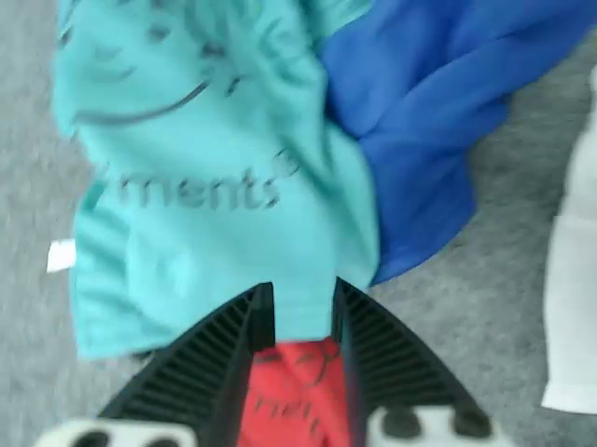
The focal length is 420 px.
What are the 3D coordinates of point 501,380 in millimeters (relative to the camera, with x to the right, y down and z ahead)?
(113, 86, 234)

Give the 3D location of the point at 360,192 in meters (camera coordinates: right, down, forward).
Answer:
(0.031, -0.016, 0.208)

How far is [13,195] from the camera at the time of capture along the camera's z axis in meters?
0.285

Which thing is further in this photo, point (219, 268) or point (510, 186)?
point (510, 186)

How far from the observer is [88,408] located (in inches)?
10.97

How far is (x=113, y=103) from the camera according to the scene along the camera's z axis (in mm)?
172

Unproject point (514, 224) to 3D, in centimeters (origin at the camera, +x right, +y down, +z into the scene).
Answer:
(11.9, 0.0, 23.2)

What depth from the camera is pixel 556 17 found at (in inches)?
8.10

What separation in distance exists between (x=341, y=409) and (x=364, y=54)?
0.562 feet

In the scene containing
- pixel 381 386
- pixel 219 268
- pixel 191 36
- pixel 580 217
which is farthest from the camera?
pixel 580 217

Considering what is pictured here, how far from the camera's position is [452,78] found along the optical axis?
199 mm

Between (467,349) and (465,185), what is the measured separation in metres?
0.092

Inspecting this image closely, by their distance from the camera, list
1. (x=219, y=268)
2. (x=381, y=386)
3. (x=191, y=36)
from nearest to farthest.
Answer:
(x=381, y=386) < (x=219, y=268) < (x=191, y=36)

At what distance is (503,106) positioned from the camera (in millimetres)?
208

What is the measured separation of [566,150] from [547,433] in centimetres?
15.5

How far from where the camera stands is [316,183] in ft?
0.655

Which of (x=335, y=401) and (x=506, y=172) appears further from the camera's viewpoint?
(x=506, y=172)

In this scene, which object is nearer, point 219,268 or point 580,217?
point 219,268

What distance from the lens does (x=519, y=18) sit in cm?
20.2

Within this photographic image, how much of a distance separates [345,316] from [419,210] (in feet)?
0.397

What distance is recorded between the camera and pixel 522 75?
0.204 m

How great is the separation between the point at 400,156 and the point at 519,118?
0.080 meters

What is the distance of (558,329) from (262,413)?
0.538ft
